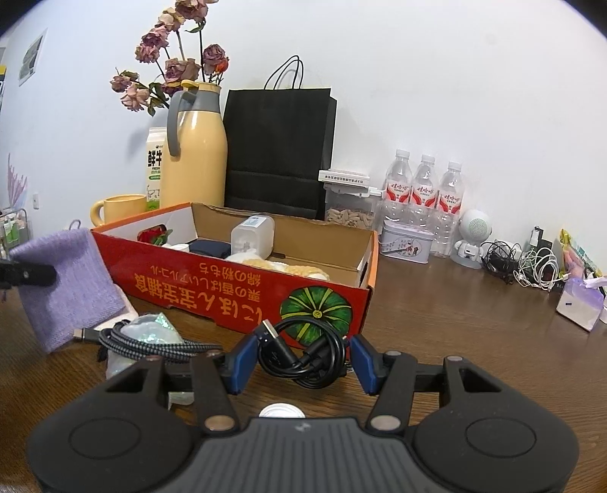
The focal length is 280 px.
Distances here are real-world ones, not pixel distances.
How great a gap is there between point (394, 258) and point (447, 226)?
0.17 metres

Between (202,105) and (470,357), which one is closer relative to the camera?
(470,357)

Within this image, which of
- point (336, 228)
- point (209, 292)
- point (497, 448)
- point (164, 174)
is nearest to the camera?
point (497, 448)

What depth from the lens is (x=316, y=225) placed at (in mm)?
427

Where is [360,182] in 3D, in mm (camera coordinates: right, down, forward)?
(104, -170, 499)

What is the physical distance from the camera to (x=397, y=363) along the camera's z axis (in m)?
0.09

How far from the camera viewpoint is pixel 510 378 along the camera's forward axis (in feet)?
0.71

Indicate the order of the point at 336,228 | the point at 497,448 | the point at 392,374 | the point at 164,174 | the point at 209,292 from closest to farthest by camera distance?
the point at 497,448, the point at 392,374, the point at 209,292, the point at 336,228, the point at 164,174

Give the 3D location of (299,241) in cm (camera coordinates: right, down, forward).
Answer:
(-0.7, -5.1, 44.4)

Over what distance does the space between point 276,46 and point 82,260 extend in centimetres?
69.7

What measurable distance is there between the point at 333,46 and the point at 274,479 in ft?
2.58

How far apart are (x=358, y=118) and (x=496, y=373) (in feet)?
1.97

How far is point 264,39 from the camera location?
1.827 ft

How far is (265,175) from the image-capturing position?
0.58 m

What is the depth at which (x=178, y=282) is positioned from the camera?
0.821 feet

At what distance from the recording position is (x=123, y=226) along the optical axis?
32.2cm

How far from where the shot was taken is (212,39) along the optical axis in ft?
1.90

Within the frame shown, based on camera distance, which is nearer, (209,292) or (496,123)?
(209,292)

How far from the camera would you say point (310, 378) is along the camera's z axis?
0.14 metres

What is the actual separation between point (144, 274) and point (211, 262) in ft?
0.31

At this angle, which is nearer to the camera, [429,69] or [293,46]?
[429,69]

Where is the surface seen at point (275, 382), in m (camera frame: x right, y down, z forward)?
(-0.021, 0.082, 0.202)

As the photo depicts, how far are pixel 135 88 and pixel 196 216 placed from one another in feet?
1.26
